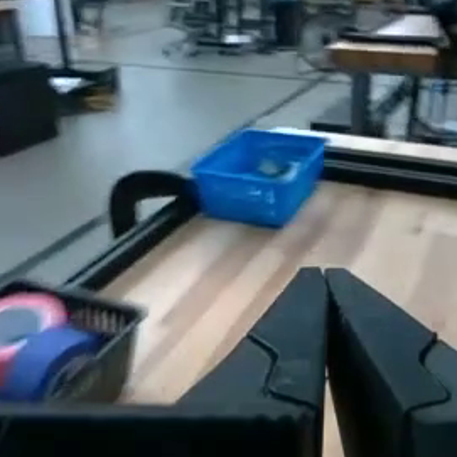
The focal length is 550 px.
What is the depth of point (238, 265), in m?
0.504
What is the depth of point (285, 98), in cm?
445.4
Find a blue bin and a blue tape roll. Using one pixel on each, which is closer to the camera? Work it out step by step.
Blue bin: pixel (245, 196), depth ≈ 55.6 cm
Blue tape roll: pixel (51, 361), depth ≈ 29.6 cm
Compare the depths: 29.6 < 55.6
Closer to the camera: blue tape roll
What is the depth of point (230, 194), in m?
0.562
